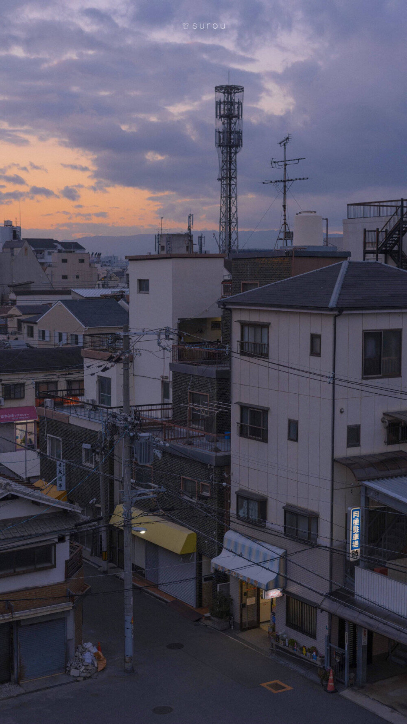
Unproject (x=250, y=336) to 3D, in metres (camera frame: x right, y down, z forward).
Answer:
(1.85, -0.97, 27.36)

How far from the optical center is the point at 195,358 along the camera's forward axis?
113 ft

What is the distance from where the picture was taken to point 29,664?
942 inches

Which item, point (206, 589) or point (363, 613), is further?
point (206, 589)

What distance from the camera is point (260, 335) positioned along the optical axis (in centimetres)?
2688

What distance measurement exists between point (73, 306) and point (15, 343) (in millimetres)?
10219

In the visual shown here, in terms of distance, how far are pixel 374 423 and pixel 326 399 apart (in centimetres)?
228

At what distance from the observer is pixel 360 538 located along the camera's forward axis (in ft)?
75.8

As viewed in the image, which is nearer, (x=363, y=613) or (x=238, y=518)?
(x=363, y=613)

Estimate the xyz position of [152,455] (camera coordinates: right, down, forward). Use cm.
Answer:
(-225, 410, 3097)

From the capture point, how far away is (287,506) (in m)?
25.4

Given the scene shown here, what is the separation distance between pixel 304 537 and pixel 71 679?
939 centimetres

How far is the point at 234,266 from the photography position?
108 feet

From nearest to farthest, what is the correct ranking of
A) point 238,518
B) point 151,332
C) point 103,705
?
point 103,705 → point 238,518 → point 151,332

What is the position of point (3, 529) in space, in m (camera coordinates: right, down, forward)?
(-6.59, 5.54, 23.19)

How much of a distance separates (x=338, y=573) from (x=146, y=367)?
1742 cm

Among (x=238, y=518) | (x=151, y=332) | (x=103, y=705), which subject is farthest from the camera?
(x=151, y=332)

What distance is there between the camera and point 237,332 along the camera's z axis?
1104 inches

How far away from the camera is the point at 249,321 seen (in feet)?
89.5

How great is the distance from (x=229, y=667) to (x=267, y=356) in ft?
36.7

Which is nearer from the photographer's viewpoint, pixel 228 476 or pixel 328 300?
pixel 328 300

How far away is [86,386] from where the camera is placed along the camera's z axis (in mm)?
41156

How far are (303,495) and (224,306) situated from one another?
823 centimetres
